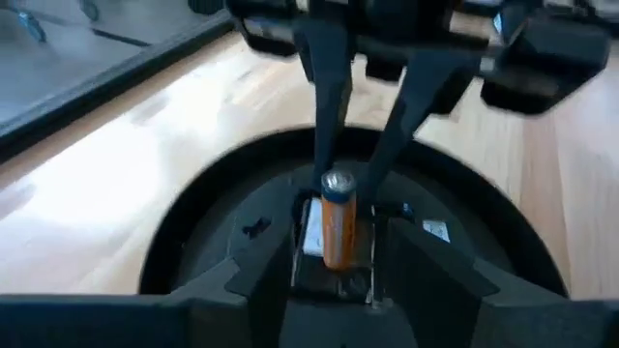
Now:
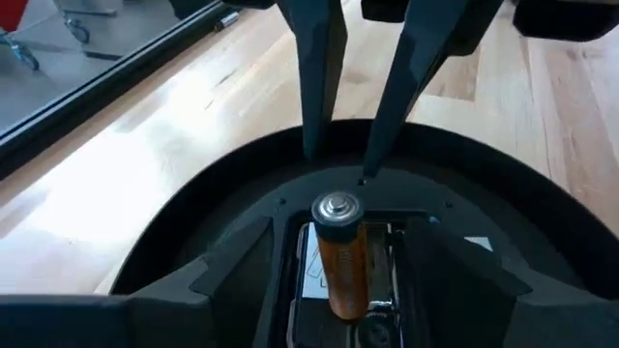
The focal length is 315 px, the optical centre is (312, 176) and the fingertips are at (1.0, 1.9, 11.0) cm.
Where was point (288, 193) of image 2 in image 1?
[296, 176]
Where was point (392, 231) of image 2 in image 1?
[375, 213]
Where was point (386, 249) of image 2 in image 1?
[370, 225]
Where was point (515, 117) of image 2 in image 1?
[489, 138]
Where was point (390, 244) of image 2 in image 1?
[373, 222]
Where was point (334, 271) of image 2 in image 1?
[330, 225]
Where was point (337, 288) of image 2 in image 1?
[330, 240]
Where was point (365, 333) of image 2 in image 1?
[346, 280]
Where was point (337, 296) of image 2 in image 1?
[329, 248]
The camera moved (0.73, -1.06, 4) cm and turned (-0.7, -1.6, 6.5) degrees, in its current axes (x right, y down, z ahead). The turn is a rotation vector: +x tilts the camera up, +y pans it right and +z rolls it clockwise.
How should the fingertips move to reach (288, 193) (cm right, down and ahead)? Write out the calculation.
In image 1: (296, 176)
Lens distortion: small
Without the rotation = (296, 176) rotated by (0.7, 1.6, -6.5) degrees = (305, 173)
Parallax in y = 173 - 193 = -20 px
Pixels from centre = 173 - 176 = -3 px
Depth = (focal length * move down - pixels from centre * move ahead) / parallax = (315 * (-1.06) - (-3) * 4) / (-20) = (-333.9 - (-12)) / (-20) = -321.9 / (-20) = 16.1 cm
Right of the camera = (x - centre x) * depth / focal length = (288 - 312) * 16.1 / 315 = -1.2 cm
Down from the camera = (y - centre y) * depth / focal length = (193 - 176) * 16.1 / 315 = 0.9 cm
Offset = (right, down, depth) - fingertips = (-1.2, 0.9, 16.1) - (1.0, 1.9, 11.0) = (-2.2, -1.0, 5.1) cm
Between the fingers? no
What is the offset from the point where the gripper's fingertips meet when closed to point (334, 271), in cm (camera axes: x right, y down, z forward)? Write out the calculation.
In image 1: (330, 225)
Lens distortion: small
Without the rotation = (330, 225) rotated by (0.7, 1.6, -6.5) degrees = (344, 218)
Parallax in y = 218 - 271 = -53 px
Pixels from centre = 218 - 176 = 42 px
Depth = (focal length * move down - pixels from centre * move ahead) / parallax = (315 * (-1.06) - 42 * 4) / (-53) = (-333.9 - 168) / (-53) = -501.9 / (-53) = 9.5 cm
Right of the camera = (x - centre x) * depth / focal length = (334 - 312) * 9.5 / 315 = 0.7 cm
Down from the camera = (y - centre y) * depth / focal length = (271 - 176) * 9.5 / 315 = 2.9 cm
Offset = (right, down, depth) - fingertips = (0.7, 2.9, 9.5) - (1.0, 1.9, 11.0) = (-0.3, 1.0, -1.5) cm
Between the fingers? yes
